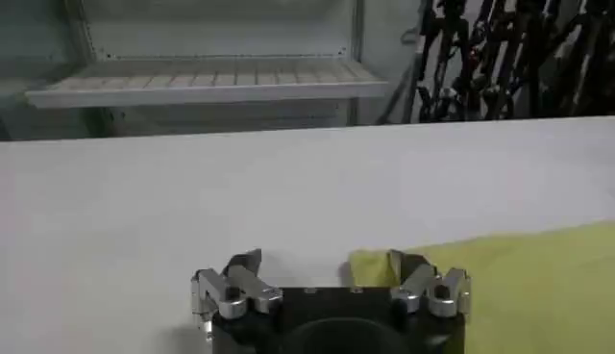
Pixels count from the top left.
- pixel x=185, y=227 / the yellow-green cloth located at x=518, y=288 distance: 247 millimetres
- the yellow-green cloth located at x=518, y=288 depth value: 209 millimetres
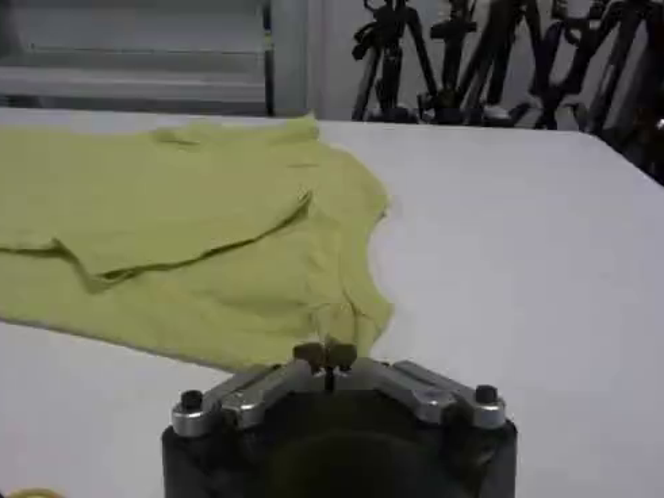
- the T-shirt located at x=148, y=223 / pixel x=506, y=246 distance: 270 millimetres
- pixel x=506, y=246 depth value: 331 millimetres
